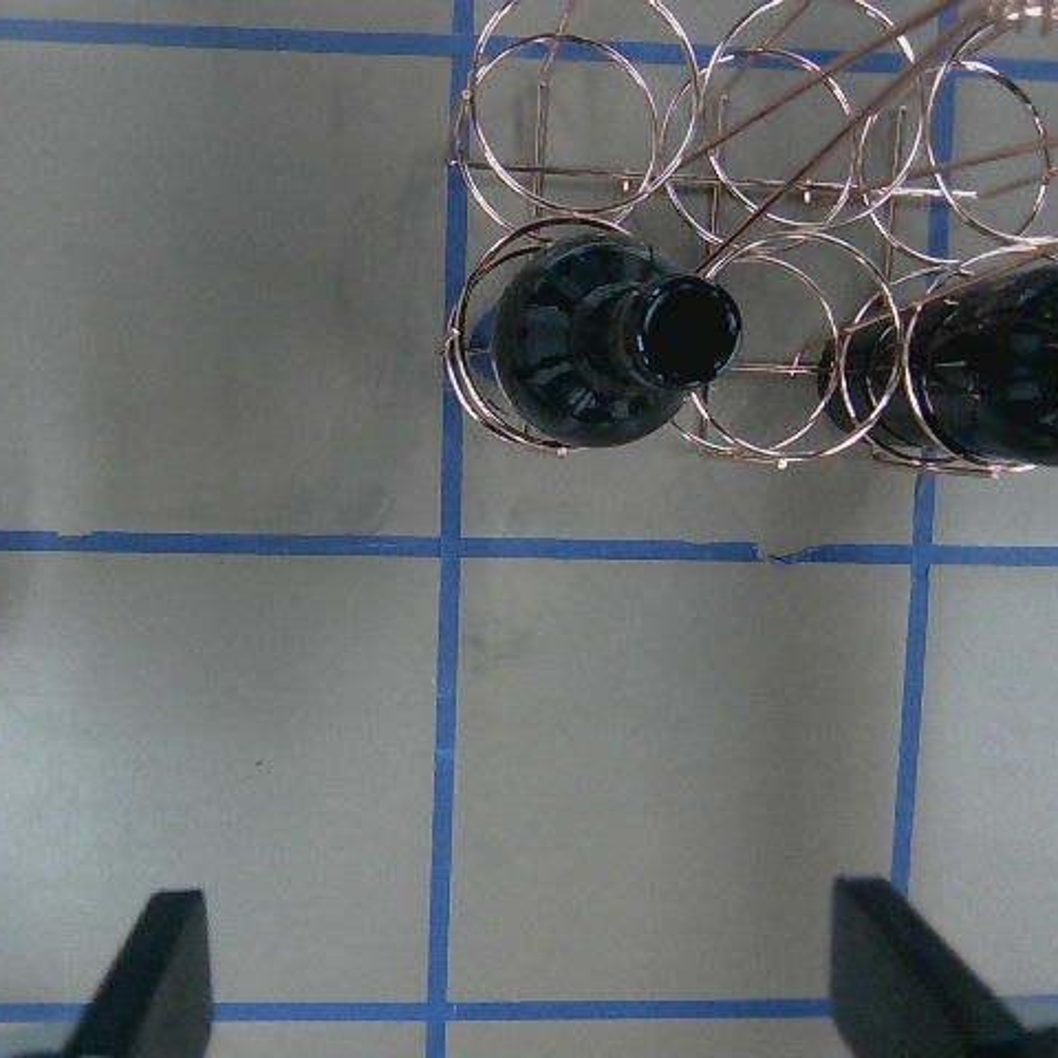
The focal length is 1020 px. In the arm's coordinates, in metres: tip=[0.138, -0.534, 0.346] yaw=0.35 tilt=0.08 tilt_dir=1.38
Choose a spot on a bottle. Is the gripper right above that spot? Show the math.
Bottle: pixel (605, 336)
Where the gripper would land: (436, 628)
Error right in the image ≈ 0.039 m
Error up in the image ≈ 0.108 m
Image right, in the arm's axes = (cos(yaw), sin(yaw)) = (cos(0.35), sin(0.35)) = (0.939, 0.343)
Image up, in the arm's axes = (-sin(yaw), cos(yaw)) = (-0.343, 0.939)
Move = error right * image right + error up * image up = 0.039 * (0.939, 0.343) + 0.108 * (-0.343, 0.939) = (0.000, 0.115) m
Target = tip + move = (0.138, -0.534) + (0.000, 0.115) = (0.138, -0.419) m
Distance to move = sqrt(0.000^2 + 0.115^2) = 0.115 m
Lined up (within 0.02 m)? 0.115 >= 0.02, so no
